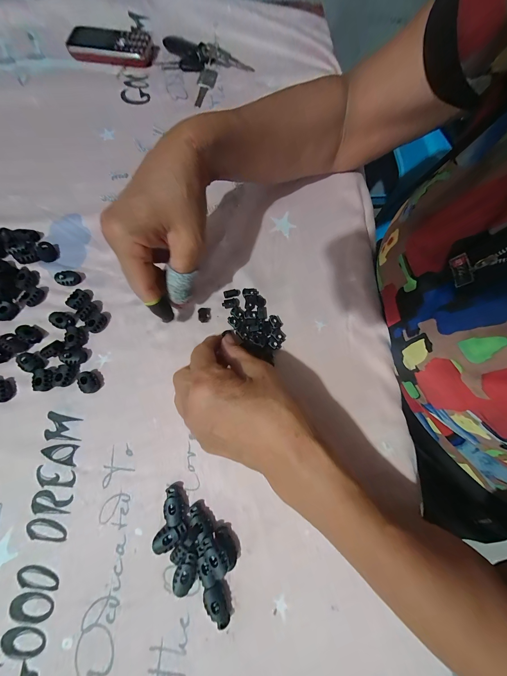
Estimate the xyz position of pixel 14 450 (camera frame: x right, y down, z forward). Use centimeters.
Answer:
(-22.0, 10.4, 21.4)

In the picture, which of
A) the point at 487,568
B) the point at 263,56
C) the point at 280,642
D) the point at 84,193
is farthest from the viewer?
the point at 263,56

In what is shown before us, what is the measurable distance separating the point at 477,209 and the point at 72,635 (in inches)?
17.51

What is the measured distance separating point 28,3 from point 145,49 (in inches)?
7.04

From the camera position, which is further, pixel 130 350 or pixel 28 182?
pixel 28 182

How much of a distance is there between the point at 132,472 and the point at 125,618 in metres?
0.10

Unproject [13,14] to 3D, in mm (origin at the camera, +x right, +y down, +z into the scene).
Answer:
(-357, -481, 346)

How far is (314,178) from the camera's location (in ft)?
0.99

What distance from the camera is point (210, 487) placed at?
21.2 cm

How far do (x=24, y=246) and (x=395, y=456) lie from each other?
0.45 meters

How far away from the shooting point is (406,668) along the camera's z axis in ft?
0.59

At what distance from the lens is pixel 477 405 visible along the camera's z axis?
0.552ft

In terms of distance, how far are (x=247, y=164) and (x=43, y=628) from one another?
16.81 inches

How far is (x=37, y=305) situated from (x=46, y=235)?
0.09 metres

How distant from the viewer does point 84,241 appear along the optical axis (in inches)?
10.87

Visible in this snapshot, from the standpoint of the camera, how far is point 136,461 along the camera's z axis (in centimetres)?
21.4

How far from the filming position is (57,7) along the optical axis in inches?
13.91

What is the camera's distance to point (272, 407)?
0.16 m

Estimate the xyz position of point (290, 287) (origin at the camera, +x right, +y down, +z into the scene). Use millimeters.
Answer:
(41, -57, 260)

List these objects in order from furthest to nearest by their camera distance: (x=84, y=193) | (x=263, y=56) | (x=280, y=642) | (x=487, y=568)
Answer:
(x=263, y=56) → (x=84, y=193) → (x=280, y=642) → (x=487, y=568)

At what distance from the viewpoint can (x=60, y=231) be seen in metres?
0.28

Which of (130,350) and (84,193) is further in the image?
(84,193)
